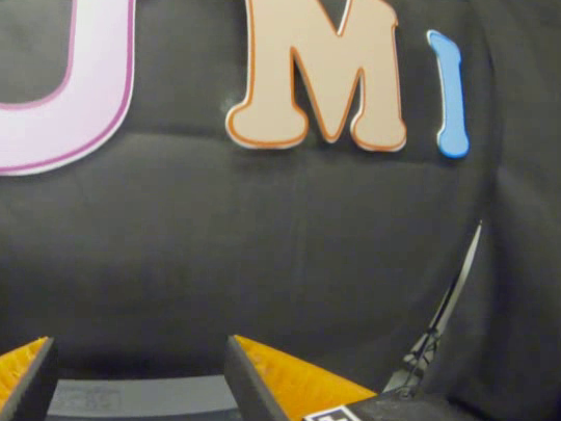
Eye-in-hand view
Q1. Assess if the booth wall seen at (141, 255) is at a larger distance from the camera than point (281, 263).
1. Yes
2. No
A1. 2

